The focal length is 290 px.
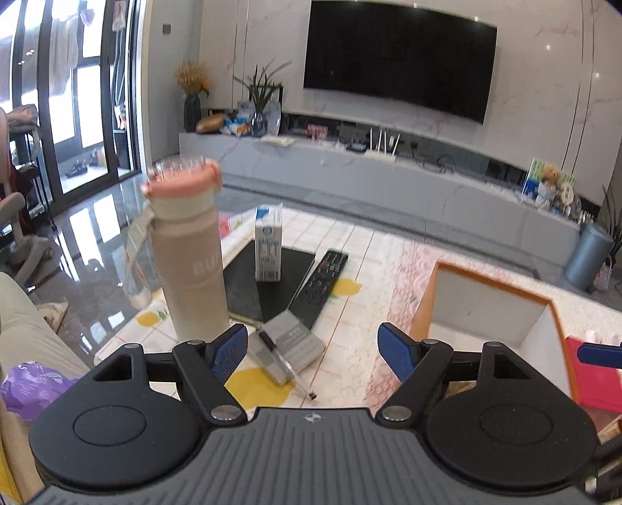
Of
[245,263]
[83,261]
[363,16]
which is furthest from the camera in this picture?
[363,16]

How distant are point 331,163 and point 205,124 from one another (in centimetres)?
103.2

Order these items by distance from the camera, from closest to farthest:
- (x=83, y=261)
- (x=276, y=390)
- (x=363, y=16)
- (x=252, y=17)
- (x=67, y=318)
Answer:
(x=276, y=390) → (x=67, y=318) → (x=83, y=261) → (x=363, y=16) → (x=252, y=17)

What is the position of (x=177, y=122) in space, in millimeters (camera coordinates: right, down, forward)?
(-1163, -1181, 2106)

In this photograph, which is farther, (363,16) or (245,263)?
(363,16)

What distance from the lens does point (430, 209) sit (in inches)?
66.13

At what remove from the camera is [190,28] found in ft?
5.547

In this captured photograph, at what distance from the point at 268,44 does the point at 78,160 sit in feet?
6.963

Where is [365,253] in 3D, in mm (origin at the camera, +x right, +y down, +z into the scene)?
(110, -13, 604)

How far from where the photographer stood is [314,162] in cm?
180.7

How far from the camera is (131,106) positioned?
70.79 inches

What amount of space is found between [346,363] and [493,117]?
6.025 ft

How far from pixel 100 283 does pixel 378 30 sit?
2027 millimetres

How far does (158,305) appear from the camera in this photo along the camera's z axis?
0.428 m

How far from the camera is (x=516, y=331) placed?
38.3cm

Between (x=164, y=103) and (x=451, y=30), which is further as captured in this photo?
(x=164, y=103)

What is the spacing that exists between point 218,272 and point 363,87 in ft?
5.604

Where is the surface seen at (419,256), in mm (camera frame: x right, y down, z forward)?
(234, -7, 611)

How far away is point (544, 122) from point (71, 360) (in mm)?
2400

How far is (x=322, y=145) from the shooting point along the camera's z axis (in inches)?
71.51

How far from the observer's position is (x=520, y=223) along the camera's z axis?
1.472m

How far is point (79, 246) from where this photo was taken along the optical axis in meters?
1.237

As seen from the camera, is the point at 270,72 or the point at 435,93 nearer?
the point at 435,93
